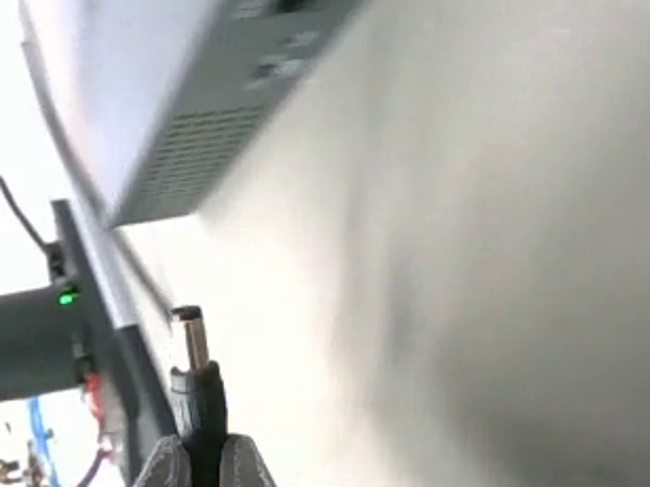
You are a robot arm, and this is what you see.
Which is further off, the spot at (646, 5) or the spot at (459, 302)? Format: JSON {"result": "spot at (459, 302)"}
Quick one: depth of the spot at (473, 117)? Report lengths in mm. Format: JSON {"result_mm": 112}
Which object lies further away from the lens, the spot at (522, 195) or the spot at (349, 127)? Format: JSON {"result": "spot at (349, 127)"}
